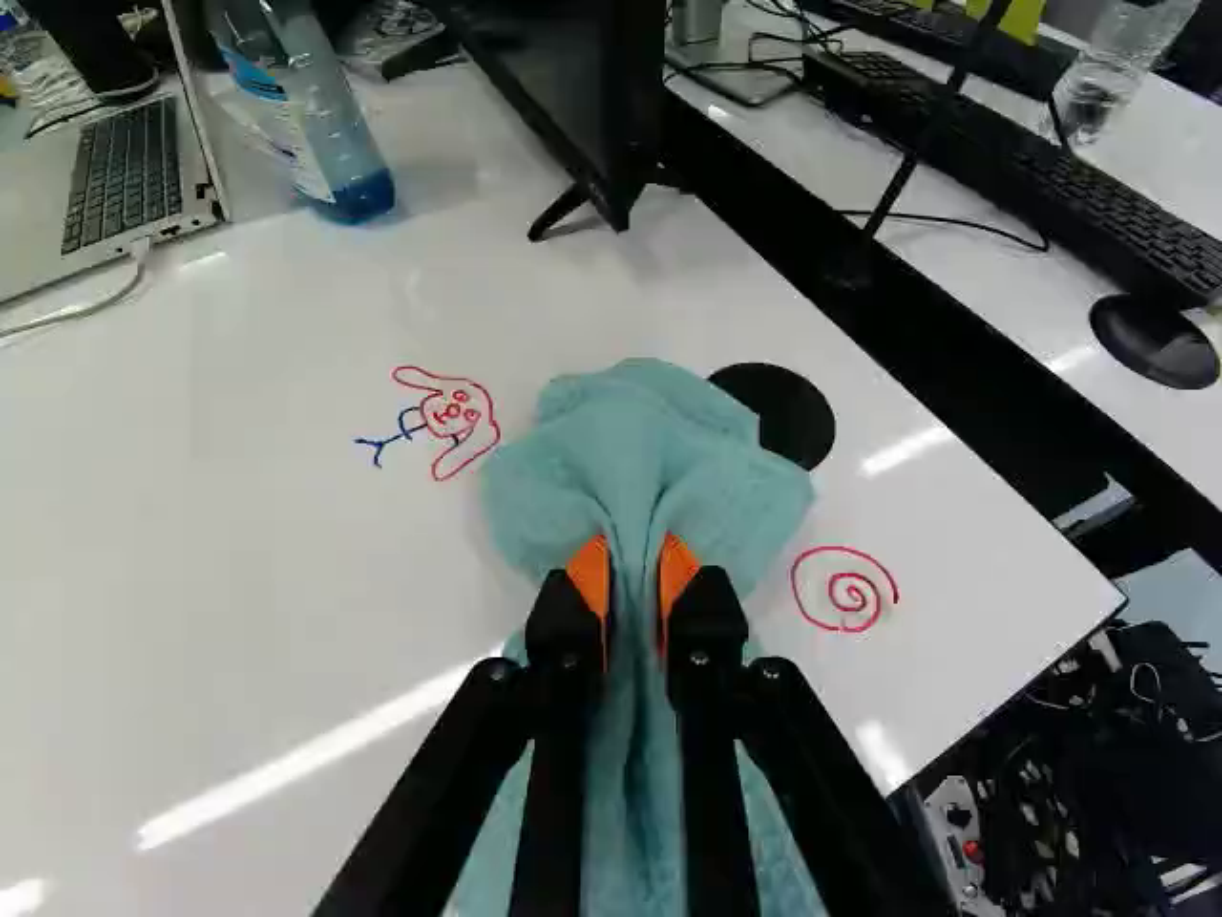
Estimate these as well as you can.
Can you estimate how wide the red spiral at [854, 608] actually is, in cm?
Approximately 5.5 centimeters
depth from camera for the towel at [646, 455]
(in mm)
Approximately 197 millimeters
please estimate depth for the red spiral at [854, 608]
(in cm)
Approximately 22.8 centimeters
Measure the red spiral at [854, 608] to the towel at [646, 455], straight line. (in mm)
Approximately 134 millimeters
